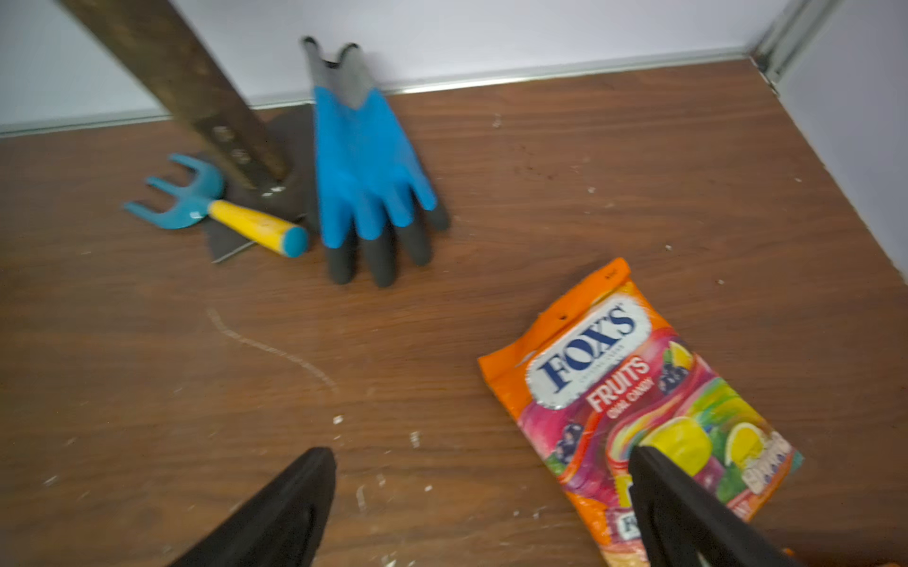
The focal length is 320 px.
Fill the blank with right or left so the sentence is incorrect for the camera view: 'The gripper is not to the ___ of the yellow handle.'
Right.
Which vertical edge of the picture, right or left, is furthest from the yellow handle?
Right.
